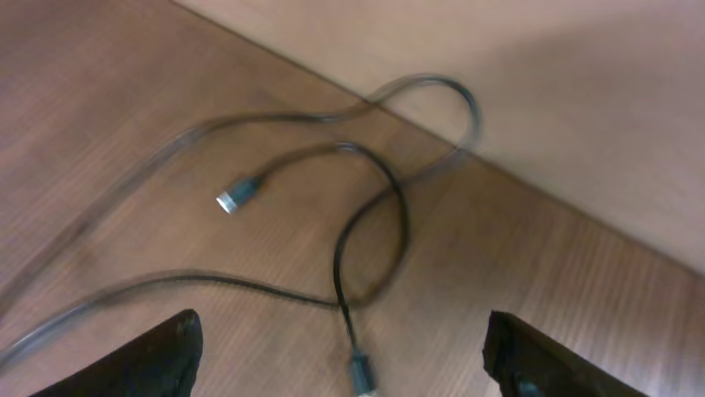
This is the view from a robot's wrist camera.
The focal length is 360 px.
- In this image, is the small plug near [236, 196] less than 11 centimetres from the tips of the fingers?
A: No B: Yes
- A
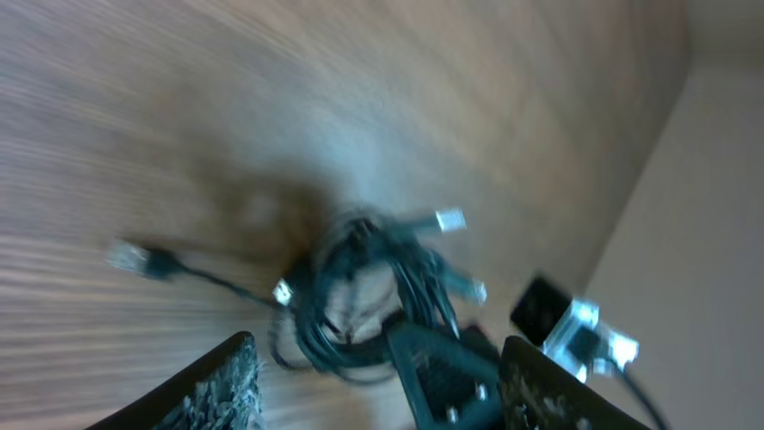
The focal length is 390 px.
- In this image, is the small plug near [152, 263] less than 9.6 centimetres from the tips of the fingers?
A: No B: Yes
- A
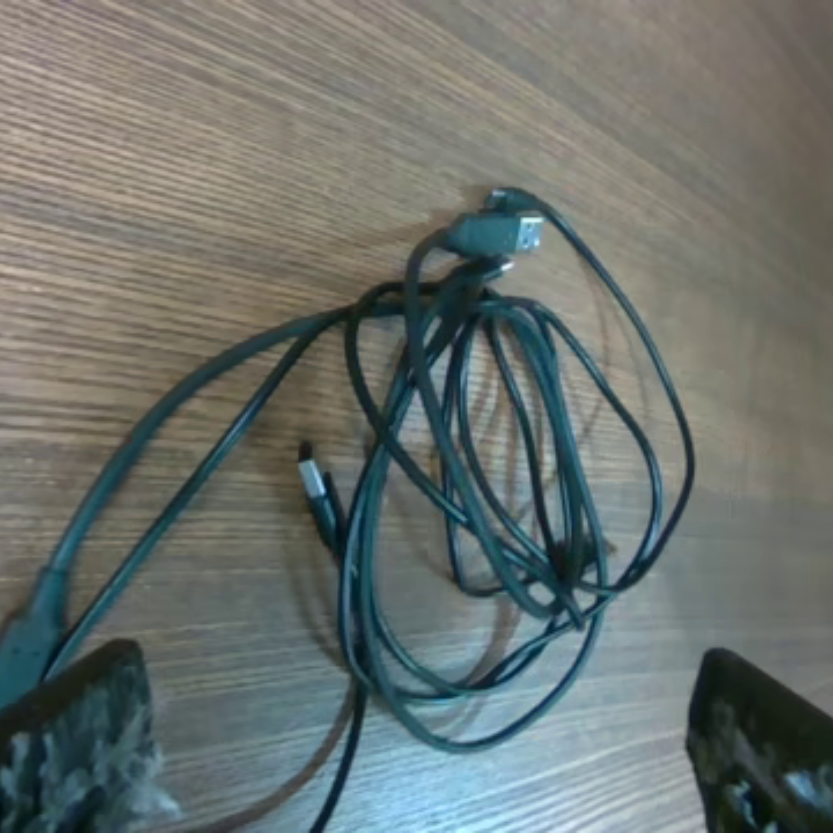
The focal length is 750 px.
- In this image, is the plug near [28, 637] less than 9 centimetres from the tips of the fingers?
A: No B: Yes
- A
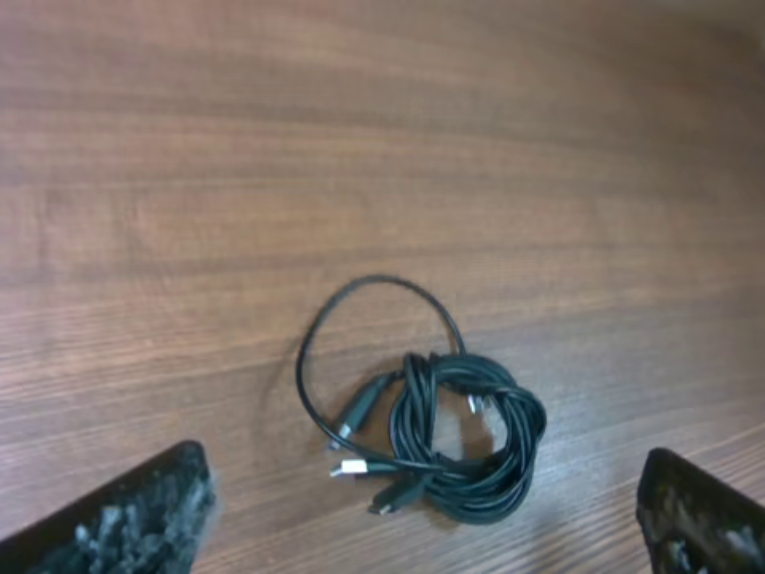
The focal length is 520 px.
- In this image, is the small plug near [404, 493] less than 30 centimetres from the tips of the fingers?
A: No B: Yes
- B
